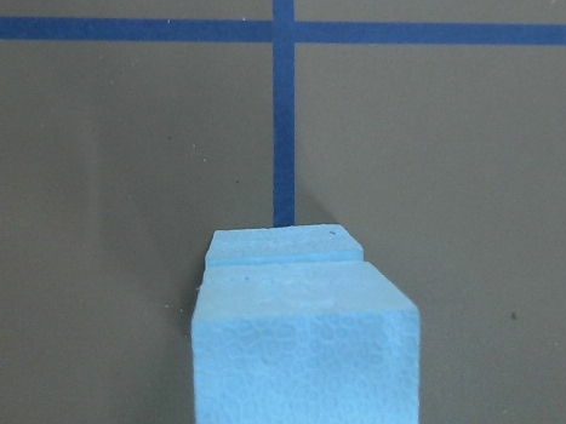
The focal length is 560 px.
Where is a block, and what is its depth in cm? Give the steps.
Position in the image: (303, 343)
Endpoints: (193, 342), (418, 342)
Size in the image = 418 − 193 = 225 px
Real size ≈ 6.2 cm
Distance from the camera = focal length × real size ÷ size in the image = 560 × 6.2 ÷ 225 = 15.4 cm
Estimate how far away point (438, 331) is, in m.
0.27
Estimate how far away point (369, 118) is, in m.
0.27
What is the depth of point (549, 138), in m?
0.27
